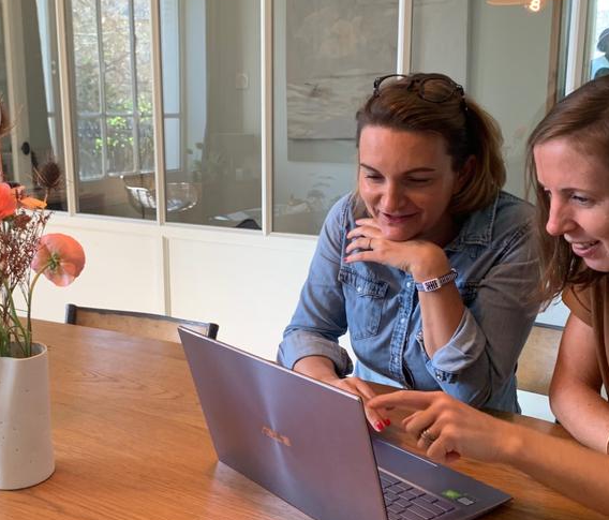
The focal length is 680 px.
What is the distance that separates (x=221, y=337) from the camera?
3.11 m

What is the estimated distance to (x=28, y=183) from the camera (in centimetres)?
353

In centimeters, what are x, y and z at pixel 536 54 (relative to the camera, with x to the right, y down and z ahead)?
(80, -71, 229)

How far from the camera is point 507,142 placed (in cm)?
240

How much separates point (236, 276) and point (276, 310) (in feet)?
0.80

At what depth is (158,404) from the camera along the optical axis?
1264 millimetres

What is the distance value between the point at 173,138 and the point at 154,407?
6.71 feet

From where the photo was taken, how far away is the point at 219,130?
2.99m

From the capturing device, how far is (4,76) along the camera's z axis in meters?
3.46

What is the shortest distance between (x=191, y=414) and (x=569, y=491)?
651 mm

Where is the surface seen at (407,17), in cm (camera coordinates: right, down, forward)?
(38, -90, 248)

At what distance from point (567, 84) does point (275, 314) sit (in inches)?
58.2

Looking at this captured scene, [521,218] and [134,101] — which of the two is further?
[134,101]

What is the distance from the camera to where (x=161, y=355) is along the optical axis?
1.51m

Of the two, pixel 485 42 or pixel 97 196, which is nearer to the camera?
pixel 485 42

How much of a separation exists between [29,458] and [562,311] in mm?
1881

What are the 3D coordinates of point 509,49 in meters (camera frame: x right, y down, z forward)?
(0.72, -0.73, 2.33)

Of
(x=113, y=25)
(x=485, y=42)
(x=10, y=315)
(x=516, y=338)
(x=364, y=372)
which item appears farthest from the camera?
(x=113, y=25)

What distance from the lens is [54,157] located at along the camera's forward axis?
11.1ft

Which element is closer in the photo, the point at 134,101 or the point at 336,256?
the point at 336,256

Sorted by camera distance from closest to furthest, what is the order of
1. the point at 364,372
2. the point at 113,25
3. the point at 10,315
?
the point at 10,315
the point at 364,372
the point at 113,25

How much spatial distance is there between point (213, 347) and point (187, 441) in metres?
0.28

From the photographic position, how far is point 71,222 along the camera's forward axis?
11.1 ft
